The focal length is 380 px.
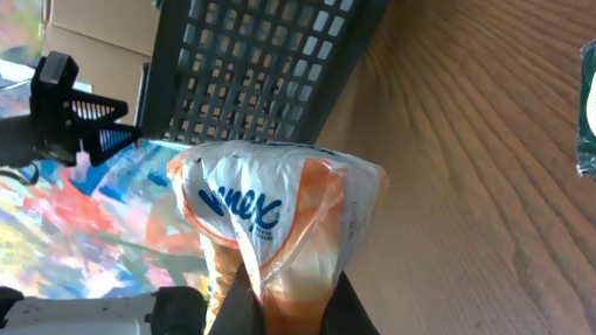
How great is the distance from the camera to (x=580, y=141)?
16.9cm

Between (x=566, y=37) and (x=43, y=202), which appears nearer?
(x=566, y=37)

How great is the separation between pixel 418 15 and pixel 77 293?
1454 millimetres

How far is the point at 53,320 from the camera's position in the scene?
500mm

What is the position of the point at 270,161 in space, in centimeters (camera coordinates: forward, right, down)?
(7.8, -0.6, -0.1)

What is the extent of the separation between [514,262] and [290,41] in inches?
15.33

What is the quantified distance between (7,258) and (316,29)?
1.336m

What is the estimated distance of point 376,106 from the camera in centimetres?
43.9

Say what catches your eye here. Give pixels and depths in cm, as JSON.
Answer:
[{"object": "pack", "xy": [282, 213], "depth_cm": 7.3}]

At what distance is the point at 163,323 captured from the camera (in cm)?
52.1

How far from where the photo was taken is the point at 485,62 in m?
0.280

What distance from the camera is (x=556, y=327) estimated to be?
18.2 centimetres

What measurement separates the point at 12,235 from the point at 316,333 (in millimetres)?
1456

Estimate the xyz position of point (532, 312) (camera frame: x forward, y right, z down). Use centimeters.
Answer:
(19.5, 11.6, 7.1)

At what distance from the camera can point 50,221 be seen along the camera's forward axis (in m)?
1.161

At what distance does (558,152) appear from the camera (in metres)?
0.205

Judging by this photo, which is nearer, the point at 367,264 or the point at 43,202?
the point at 367,264

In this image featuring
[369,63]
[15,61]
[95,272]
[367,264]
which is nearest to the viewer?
[367,264]
